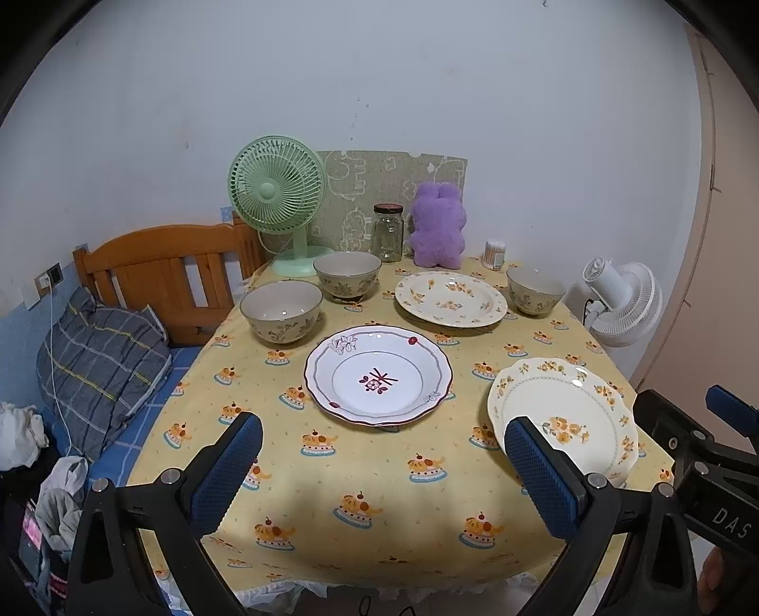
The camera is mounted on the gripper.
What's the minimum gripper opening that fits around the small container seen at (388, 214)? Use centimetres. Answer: Approximately 7.5 cm.
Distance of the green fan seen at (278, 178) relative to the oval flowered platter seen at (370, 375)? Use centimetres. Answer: It comes to 40.2 cm.
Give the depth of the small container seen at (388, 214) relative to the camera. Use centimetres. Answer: About 65.2 cm from the camera.
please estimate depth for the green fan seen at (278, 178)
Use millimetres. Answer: It's roughly 472 mm from the lens.
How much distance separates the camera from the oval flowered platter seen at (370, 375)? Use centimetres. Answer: Close to 37.5 cm.
